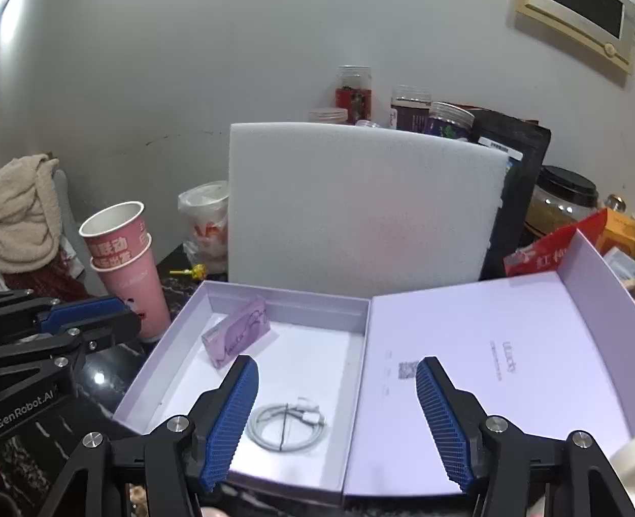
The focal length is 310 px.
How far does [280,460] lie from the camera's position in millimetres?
244

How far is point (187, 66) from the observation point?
1.773ft

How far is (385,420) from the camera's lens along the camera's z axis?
0.702 feet

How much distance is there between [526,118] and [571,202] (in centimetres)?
15.9

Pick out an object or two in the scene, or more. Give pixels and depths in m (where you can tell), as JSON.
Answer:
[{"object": "lilac box", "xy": [288, 304], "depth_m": 0.381}, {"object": "coiled cable", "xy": [286, 421]}]

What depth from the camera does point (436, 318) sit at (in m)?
0.29

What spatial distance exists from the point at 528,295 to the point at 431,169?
0.16m

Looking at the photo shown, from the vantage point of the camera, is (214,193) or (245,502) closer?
(245,502)

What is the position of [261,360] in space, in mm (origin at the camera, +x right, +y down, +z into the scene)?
(-67, 118, 349)

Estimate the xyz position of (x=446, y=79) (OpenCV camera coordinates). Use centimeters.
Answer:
(19.8, -28.9, 40.9)

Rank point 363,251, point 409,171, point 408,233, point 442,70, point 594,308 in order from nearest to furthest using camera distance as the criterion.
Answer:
point 594,308 < point 409,171 < point 408,233 < point 363,251 < point 442,70

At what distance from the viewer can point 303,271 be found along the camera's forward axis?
0.40 meters

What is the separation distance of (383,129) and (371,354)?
220 millimetres

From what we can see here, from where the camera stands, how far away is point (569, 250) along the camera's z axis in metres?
0.25

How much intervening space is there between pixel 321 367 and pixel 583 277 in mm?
298

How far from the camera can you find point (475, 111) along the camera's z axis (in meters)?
0.33

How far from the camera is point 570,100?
13.28 inches

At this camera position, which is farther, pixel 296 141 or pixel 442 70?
pixel 442 70
